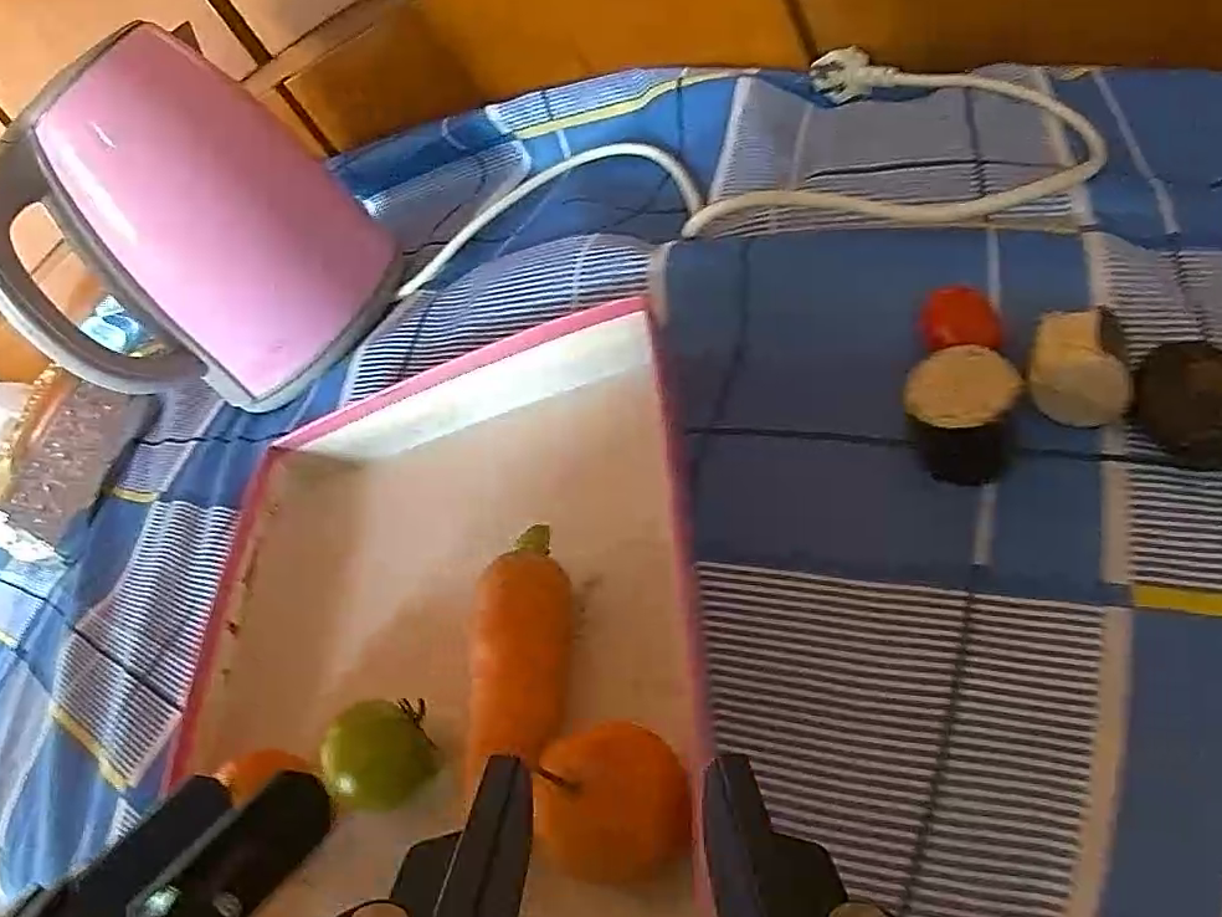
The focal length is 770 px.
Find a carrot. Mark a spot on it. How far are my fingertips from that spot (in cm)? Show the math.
Where the fingertips would meet: pixel (621, 783), depth ≈ 12.9 cm
Carrot: pixel (519, 635), depth ≈ 20.9 cm
Forward = object depth - fingertip depth = 20.9 - 12.9 = 8.0 cm
Right of the fingertips ≈ -2.7 cm
Down from the fingertips ≈ -1.9 cm
Total distance = √(forward² + right² + down²) = √(8.0² + (-2.7)² + (-1.9)²) = 8.7 cm
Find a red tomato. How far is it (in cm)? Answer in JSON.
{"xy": [961, 317], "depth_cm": 21.4}
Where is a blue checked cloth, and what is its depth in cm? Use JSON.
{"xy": [1068, 762], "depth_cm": 15.3}
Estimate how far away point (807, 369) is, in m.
0.253
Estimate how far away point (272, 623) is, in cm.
28.5
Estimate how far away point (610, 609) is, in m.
0.228
